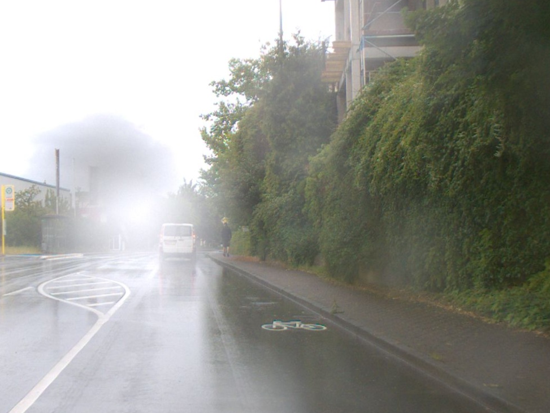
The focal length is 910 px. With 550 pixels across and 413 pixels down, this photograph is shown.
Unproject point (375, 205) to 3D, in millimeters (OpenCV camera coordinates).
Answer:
(2279, -19, 20941)

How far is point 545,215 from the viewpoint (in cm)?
1325

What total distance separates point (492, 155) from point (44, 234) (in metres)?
51.9

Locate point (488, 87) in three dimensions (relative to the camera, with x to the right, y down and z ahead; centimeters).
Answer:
(248, -131, 1079)

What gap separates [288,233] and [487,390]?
22671 mm

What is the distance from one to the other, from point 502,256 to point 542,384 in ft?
19.8

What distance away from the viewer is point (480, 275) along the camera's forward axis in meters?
14.6

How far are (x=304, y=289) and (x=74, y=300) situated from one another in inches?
196

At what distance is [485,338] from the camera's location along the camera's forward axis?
11209 millimetres

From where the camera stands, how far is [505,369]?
29.4 ft

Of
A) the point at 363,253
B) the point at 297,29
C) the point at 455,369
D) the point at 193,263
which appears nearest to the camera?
the point at 455,369

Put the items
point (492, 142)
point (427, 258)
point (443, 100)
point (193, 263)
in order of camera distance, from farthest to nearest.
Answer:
point (193, 263) > point (427, 258) > point (443, 100) > point (492, 142)

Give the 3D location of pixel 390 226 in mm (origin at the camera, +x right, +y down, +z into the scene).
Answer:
(2418, 401, 19259)

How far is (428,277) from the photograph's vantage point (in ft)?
56.9

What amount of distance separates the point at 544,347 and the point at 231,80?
46.5 meters

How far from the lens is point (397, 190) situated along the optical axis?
1849cm

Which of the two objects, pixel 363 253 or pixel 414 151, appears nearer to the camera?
pixel 414 151

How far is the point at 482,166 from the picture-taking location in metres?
14.4

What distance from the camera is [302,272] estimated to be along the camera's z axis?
26.4m

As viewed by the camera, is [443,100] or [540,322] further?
[443,100]

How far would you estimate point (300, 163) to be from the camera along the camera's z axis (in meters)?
32.4

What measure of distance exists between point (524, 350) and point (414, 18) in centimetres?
416

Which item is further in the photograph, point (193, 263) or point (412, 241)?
point (193, 263)
